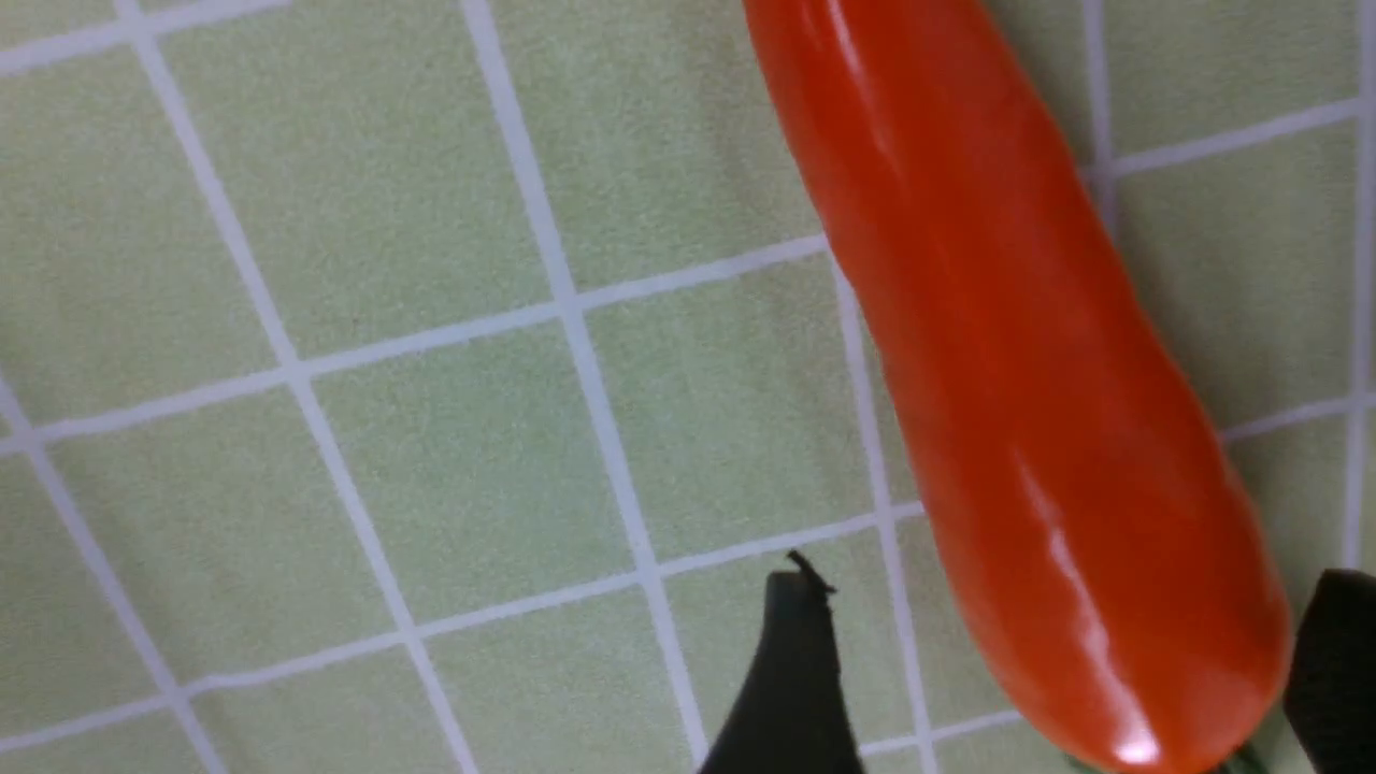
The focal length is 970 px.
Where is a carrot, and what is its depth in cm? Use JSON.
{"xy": [1000, 355], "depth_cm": 12.2}
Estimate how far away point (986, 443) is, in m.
0.126
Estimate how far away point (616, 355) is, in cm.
14.1
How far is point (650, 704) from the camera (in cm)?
16.9
